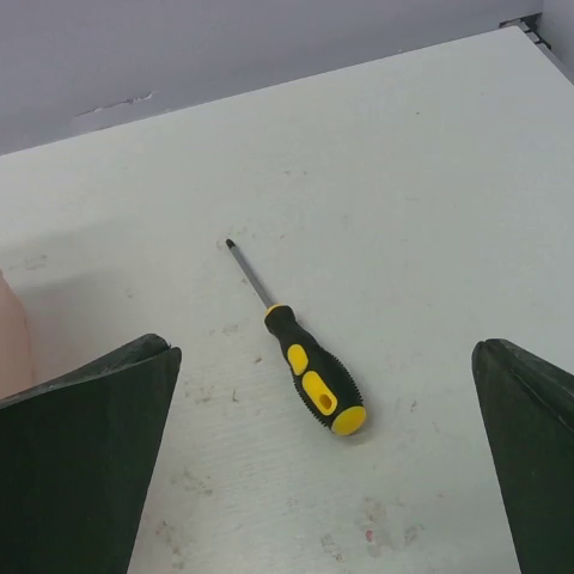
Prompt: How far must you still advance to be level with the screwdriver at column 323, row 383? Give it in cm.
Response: 5.6 cm.

